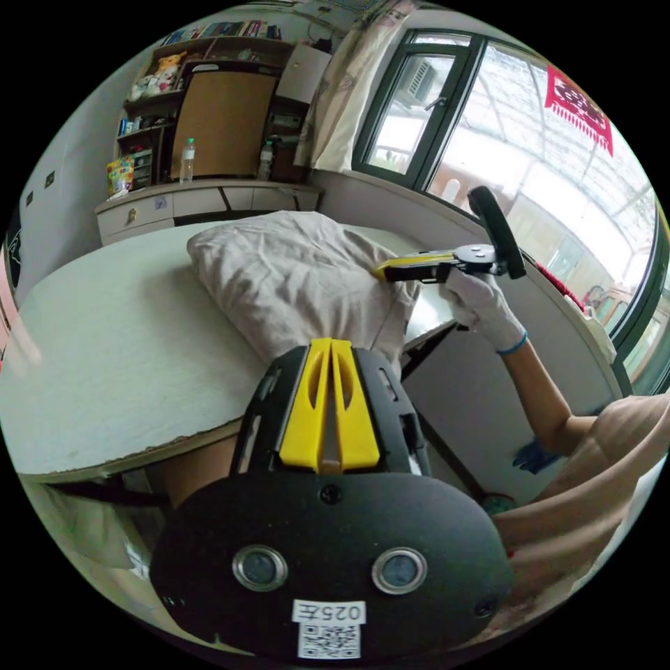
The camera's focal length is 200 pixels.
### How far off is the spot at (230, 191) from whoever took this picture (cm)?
80.1 centimeters

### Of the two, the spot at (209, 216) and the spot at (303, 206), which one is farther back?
the spot at (303, 206)

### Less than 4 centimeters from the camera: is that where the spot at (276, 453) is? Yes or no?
no

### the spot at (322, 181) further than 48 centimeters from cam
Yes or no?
yes

